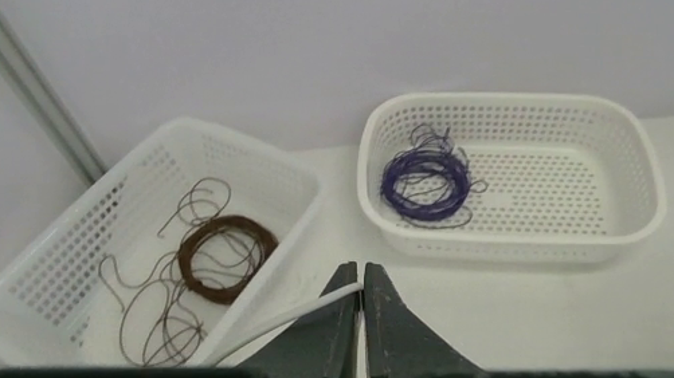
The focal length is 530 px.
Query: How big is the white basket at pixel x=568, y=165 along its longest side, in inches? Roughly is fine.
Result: 14
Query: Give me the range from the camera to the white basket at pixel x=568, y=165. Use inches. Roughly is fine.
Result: 29
